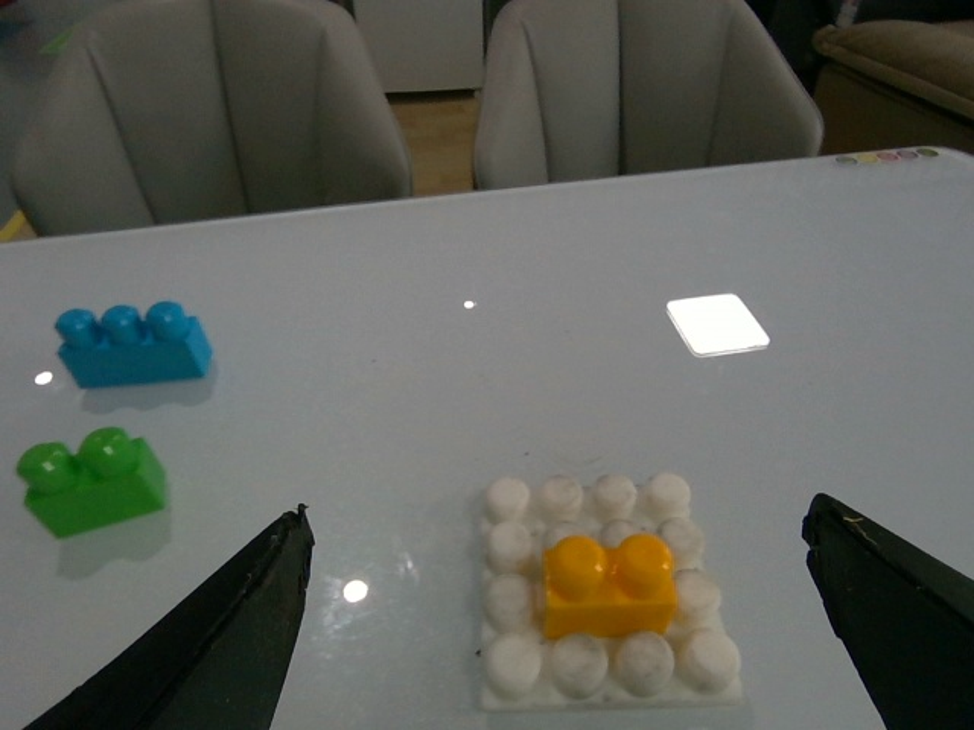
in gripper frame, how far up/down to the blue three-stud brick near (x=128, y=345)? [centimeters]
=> Down by 13.5cm.
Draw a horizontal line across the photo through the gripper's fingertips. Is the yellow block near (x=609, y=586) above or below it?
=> Below.
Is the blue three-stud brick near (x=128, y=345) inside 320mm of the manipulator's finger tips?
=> No.
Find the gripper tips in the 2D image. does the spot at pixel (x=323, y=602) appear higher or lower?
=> Lower.
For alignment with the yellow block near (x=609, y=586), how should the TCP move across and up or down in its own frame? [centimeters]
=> Right by 5.0cm, then down by 16.4cm.
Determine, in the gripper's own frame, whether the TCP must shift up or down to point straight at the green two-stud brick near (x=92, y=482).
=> Down.
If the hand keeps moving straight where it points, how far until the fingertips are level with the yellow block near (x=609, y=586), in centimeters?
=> 12.3cm.
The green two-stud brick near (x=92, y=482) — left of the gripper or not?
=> Yes.
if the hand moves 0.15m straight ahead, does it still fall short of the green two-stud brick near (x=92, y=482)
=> Yes.
